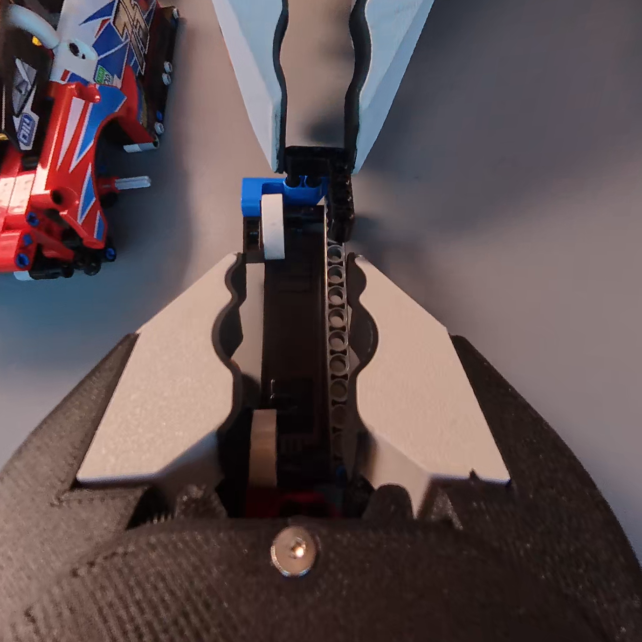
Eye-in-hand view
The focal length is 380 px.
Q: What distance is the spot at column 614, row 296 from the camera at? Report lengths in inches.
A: I'd estimate 5.6in.
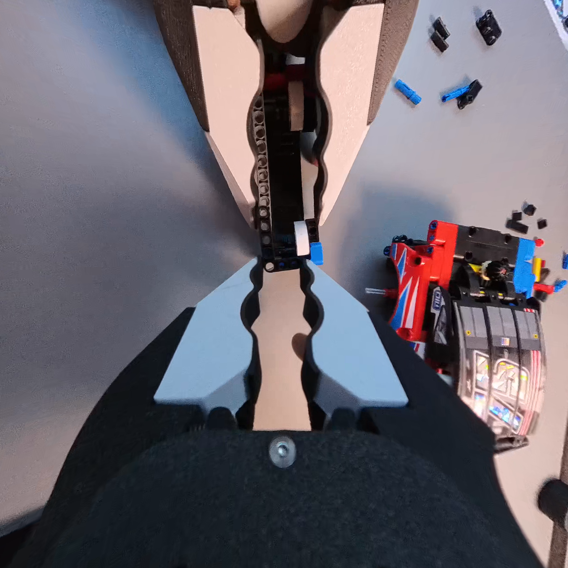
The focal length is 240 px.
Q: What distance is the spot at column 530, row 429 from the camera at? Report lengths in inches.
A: I'd estimate 6.1in.
